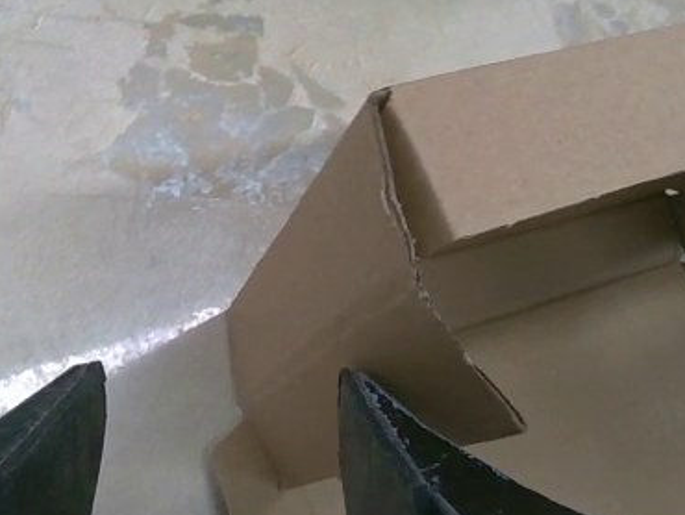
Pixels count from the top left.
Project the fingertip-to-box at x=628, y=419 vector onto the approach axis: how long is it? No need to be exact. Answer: 58 millimetres
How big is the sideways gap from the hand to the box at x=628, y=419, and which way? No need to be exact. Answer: 150 millimetres right
